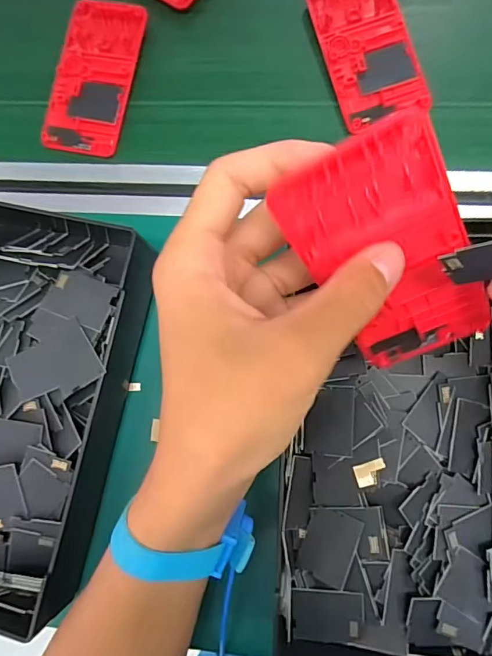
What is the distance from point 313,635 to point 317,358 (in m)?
0.197

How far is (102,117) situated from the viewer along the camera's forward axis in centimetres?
36.7

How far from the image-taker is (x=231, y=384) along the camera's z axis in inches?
6.58

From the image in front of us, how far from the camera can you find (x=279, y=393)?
0.557ft

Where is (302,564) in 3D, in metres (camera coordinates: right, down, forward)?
(0.034, 0.143, 0.277)

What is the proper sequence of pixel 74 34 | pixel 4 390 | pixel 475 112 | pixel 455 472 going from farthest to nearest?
pixel 74 34
pixel 475 112
pixel 4 390
pixel 455 472

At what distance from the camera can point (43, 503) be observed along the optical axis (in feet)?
0.949

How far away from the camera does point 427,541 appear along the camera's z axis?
261mm

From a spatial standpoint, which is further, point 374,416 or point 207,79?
point 207,79

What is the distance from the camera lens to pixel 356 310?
17.2 cm

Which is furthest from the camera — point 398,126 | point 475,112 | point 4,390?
point 475,112

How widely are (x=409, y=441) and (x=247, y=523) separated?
0.345 ft

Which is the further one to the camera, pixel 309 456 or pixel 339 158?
pixel 309 456

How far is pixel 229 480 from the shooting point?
0.592 ft

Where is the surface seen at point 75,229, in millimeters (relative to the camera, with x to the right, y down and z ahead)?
(-122, -71, 339)

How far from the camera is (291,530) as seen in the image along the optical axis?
0.280 m

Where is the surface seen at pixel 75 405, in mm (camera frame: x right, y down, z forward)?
(-111, 51, 305)

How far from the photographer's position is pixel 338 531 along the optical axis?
0.269 m

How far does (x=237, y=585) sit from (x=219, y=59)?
1.279ft

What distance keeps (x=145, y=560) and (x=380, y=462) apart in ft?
0.455

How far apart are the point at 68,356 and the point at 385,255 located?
0.204 metres

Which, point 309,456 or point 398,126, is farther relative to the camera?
point 309,456

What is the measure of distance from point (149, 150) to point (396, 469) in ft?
0.959
